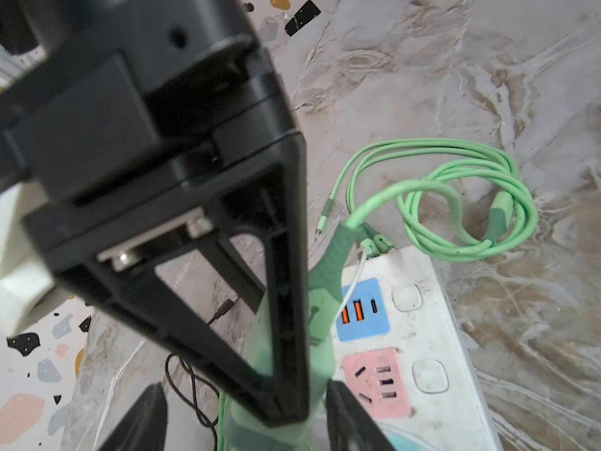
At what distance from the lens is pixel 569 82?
0.241 meters

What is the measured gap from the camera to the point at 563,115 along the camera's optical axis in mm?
235

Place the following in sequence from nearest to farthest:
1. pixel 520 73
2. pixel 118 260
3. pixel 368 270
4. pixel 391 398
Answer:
pixel 118 260 → pixel 391 398 → pixel 368 270 → pixel 520 73

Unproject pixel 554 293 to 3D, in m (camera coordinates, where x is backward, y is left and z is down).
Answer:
(-0.198, -0.139, 0.035)

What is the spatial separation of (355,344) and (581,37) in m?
0.255

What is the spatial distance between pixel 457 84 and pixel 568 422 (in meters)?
0.230

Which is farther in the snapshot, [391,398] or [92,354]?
[92,354]

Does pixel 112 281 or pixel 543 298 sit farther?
pixel 543 298

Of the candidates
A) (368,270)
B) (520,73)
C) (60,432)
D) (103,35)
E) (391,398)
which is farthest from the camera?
(60,432)

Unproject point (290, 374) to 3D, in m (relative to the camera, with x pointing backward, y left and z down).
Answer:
(-0.086, 0.003, 0.039)

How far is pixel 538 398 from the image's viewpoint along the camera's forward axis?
7.21 inches

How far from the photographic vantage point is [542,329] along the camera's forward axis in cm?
19.4

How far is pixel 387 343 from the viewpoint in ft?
0.650

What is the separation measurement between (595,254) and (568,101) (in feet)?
0.332

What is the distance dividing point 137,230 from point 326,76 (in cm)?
37.3

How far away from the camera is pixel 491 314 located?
207mm

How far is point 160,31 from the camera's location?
0.043m

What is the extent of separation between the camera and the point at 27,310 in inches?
3.77

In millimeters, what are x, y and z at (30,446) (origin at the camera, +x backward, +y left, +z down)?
(-364, 375, 288)

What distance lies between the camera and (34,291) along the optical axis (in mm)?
95

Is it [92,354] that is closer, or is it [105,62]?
[105,62]

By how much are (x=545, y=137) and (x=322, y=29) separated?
0.304 metres
